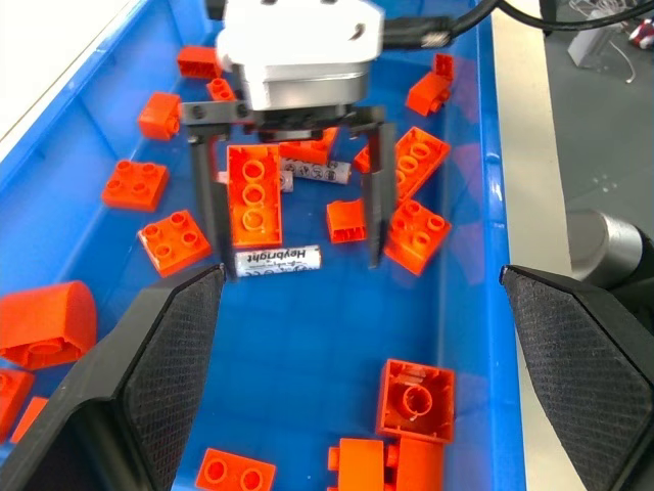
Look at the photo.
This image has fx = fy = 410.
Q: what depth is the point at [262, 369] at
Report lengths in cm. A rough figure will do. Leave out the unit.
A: 19
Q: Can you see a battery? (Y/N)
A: Y
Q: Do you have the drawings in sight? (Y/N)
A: N
